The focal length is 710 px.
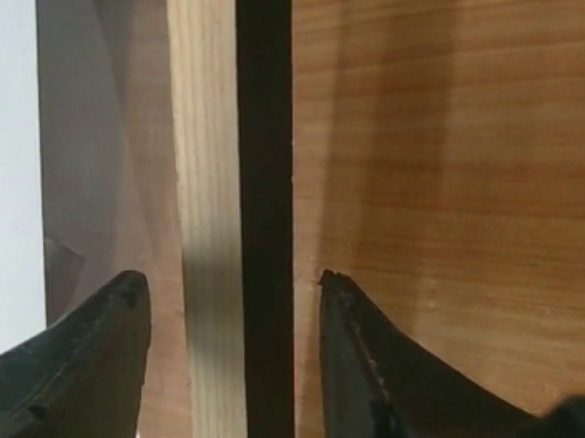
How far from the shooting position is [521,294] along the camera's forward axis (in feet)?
0.526

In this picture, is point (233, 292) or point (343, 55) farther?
point (343, 55)

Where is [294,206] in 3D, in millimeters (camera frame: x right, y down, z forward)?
(0, -3, 184)

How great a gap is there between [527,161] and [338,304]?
0.199 ft

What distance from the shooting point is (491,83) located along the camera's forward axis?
15.6cm

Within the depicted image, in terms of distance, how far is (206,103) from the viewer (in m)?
0.126

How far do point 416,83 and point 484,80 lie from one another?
0.050ft

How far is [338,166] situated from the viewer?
176mm

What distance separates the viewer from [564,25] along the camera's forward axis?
147 millimetres

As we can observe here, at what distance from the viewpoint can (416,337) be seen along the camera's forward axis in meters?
0.174

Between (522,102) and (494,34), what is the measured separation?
1.6 cm

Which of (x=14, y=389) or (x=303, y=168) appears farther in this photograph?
(x=303, y=168)

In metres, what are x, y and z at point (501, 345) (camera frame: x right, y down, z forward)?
(0.047, 0.029, 0.164)

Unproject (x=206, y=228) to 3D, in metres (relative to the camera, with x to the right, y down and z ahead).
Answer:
(-0.016, 0.002, 0.132)

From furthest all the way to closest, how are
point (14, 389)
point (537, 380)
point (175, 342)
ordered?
point (175, 342) → point (537, 380) → point (14, 389)

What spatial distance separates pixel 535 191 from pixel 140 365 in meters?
0.090

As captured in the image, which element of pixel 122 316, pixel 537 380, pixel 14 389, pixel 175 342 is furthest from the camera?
pixel 175 342

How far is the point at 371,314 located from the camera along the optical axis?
117mm

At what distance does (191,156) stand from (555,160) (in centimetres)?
7.7

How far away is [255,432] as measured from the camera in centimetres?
14.2

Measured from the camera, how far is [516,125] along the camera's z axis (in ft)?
0.508

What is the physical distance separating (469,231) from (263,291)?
54 millimetres

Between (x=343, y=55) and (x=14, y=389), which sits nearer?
(x=14, y=389)
